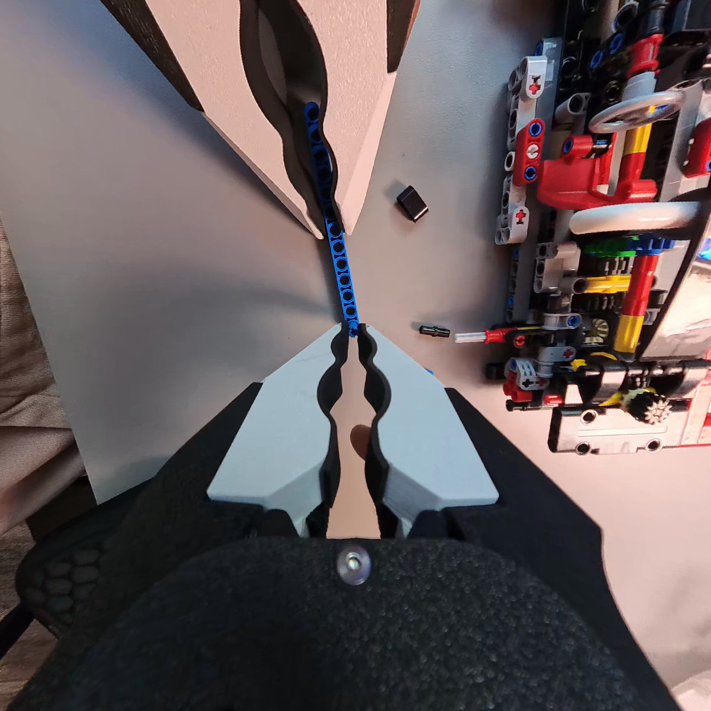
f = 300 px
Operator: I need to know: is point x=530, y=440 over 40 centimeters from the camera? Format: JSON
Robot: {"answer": false}
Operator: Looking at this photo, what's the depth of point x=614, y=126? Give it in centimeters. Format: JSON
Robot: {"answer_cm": 10.7}
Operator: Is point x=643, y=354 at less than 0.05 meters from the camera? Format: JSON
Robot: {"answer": false}
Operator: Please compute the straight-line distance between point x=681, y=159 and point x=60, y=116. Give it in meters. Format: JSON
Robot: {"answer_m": 0.281}
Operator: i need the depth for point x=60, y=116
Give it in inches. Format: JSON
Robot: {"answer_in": 5.2}
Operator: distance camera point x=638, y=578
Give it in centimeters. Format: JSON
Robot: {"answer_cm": 22.9}
